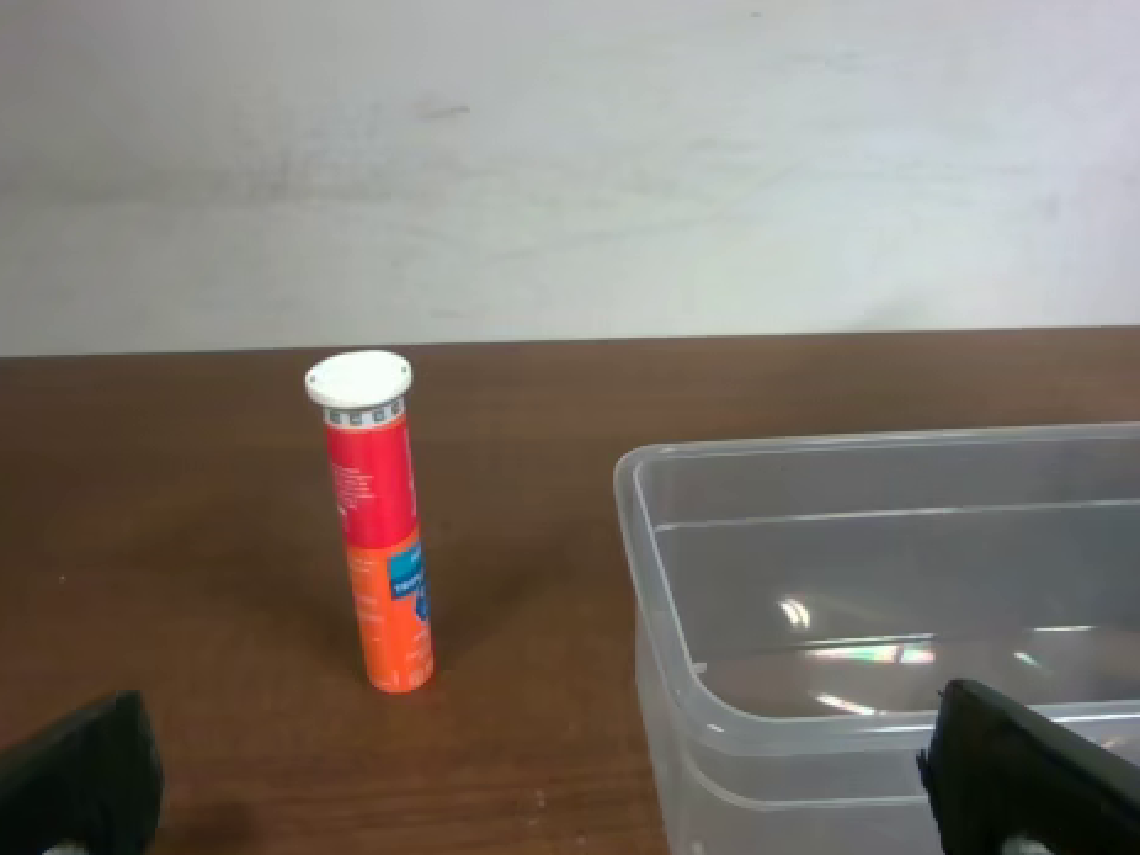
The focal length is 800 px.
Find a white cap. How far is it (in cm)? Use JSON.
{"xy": [355, 380], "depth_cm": 26.3}
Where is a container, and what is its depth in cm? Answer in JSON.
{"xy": [875, 565], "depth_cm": 32.3}
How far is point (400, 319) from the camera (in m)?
0.623
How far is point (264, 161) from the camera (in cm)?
55.9
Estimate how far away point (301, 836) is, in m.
0.271
